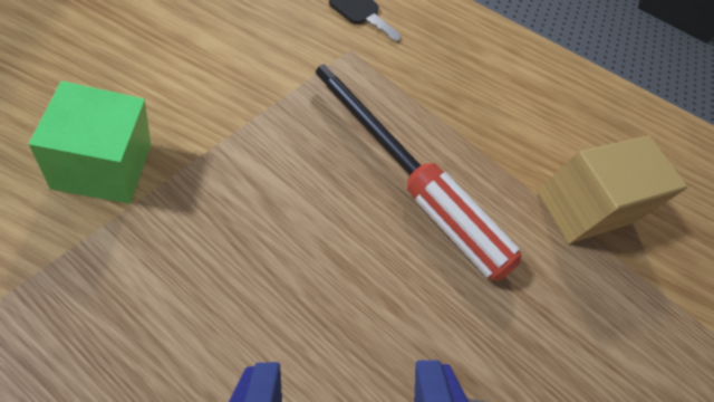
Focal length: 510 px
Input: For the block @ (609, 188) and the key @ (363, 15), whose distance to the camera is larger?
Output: The key
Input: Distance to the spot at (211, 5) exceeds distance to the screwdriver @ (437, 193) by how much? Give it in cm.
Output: ~5.0 cm
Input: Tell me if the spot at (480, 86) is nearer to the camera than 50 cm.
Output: Yes
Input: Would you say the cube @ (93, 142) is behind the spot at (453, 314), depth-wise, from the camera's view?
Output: No
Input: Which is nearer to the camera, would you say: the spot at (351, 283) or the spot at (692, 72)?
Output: The spot at (351, 283)
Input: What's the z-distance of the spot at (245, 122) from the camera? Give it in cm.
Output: ~25.0 cm
